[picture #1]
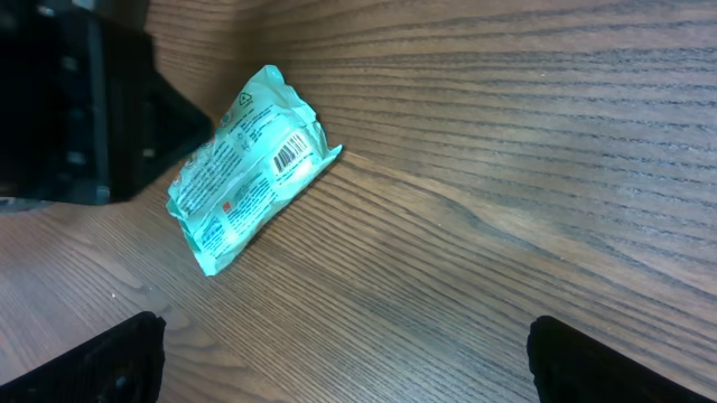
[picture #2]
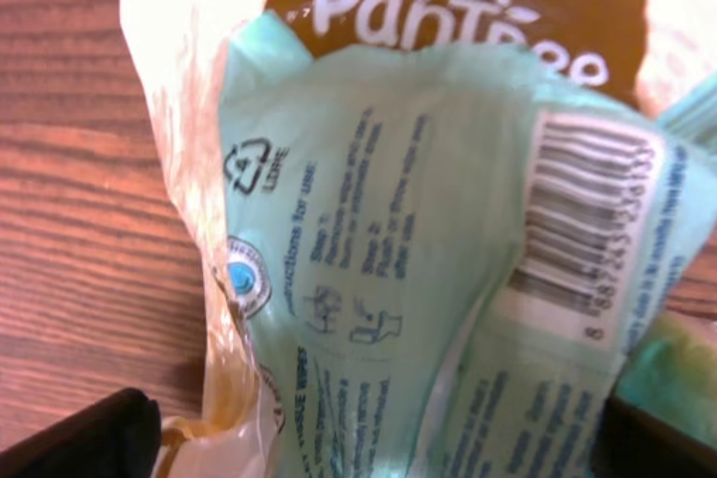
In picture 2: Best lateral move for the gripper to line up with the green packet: right.
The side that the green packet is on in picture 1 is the left.
